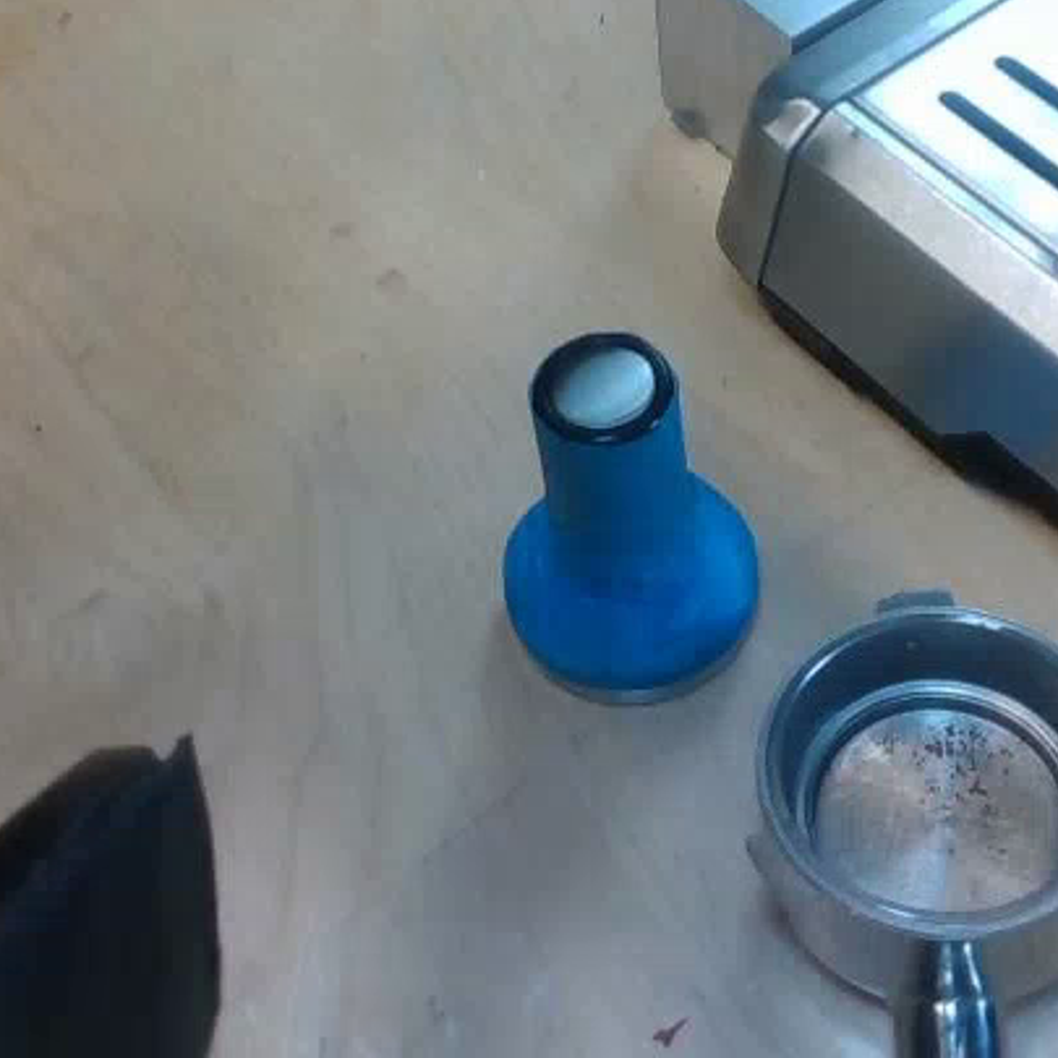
Prompt: I'd like the distance from the camera to the basket at pixel (944, 803). Measure in inches. Reply in plain English.
Response: The distance from the camera to the basket at pixel (944, 803) comes out to 10.9in.

Prompt: Measure the width of the tamper at pixel (625, 549) from the image. Measure in inches. Reply in plain English.
Response: The tamper at pixel (625, 549) is roughly 1.7in across.

Prompt: The basket at pixel (944, 803) is how far from the tamper at pixel (625, 549) (inches)? Reply in plain English.
Response: Measured in 3D, the distance from the tamper at pixel (625, 549) to the basket at pixel (944, 803) is 2.8in.

Prompt: what depth is the tamper at pixel (625, 549) at
Measure in inches. Reply in plain English.
Response: The range from the camera to the tamper at pixel (625, 549) is 11.3in.

